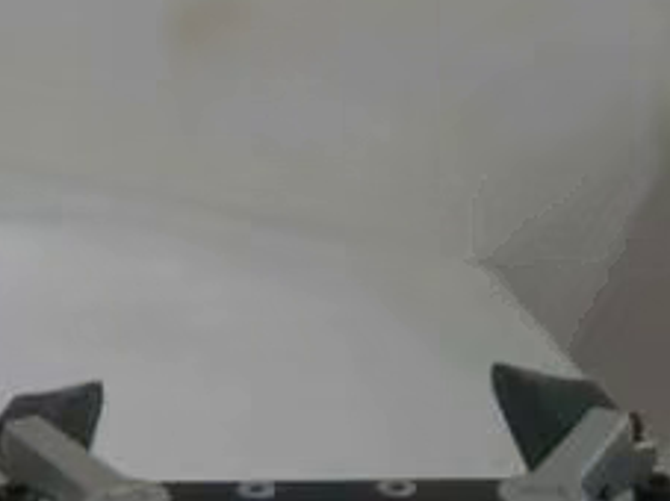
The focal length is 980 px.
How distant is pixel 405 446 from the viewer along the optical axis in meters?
0.435

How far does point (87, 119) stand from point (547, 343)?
365 millimetres

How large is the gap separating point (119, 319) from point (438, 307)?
0.254m

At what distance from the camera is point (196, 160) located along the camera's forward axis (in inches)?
29.19

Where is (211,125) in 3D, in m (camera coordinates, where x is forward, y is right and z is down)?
(0.735, -0.095, -0.096)

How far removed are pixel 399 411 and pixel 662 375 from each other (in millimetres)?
467

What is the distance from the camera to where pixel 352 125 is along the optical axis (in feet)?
2.466

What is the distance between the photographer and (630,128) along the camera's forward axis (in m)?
0.787

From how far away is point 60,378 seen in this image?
16.70 inches

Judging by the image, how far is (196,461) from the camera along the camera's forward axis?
393 mm

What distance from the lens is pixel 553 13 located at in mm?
748

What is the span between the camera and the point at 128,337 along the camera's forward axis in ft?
1.558

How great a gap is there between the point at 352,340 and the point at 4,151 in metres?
0.345

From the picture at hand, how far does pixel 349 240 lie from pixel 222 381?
12.91 inches

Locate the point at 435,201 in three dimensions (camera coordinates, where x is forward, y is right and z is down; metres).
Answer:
(0.781, 0.077, -0.040)

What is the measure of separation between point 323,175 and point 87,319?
0.319 meters

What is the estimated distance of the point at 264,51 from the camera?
0.723 metres

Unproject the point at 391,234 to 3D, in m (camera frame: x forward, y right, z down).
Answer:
(0.785, 0.042, -0.014)

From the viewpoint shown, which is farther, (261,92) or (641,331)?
(641,331)
